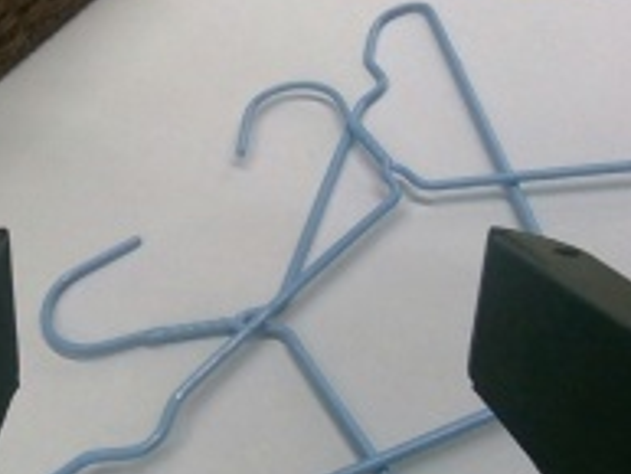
* **the spot at pixel (x=282, y=331) camera distance:** 27 centimetres.
* **z offset the spot at pixel (x=354, y=89) from the spot at pixel (x=165, y=315):** 9 centimetres.
* **the spot at pixel (x=387, y=148) vs the spot at pixel (x=207, y=279) depth delta:** 5 centimetres.
* **direct distance the spot at pixel (x=282, y=331)–the spot at pixel (x=387, y=148):** 11 centimetres.
* **depth of the spot at pixel (x=358, y=400):** 25 centimetres.
